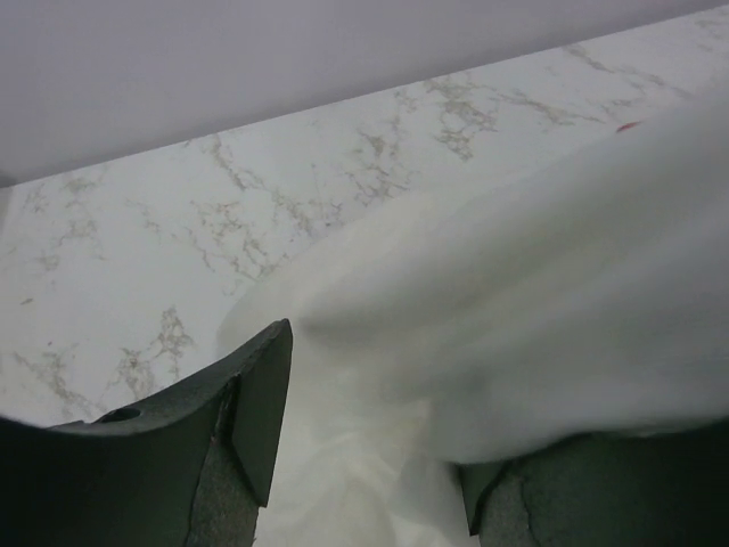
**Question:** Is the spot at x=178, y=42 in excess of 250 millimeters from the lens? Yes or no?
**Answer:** Yes.

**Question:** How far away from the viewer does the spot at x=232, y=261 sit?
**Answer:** 414 millimeters.

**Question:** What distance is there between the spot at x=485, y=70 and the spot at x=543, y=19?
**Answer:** 81 millimeters.

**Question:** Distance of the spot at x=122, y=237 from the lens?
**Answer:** 447 millimeters.

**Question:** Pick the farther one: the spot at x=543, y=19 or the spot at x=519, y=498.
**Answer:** The spot at x=543, y=19.

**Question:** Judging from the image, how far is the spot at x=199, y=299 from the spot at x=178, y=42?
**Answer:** 250 millimeters.

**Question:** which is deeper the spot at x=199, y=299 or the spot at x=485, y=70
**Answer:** The spot at x=485, y=70.

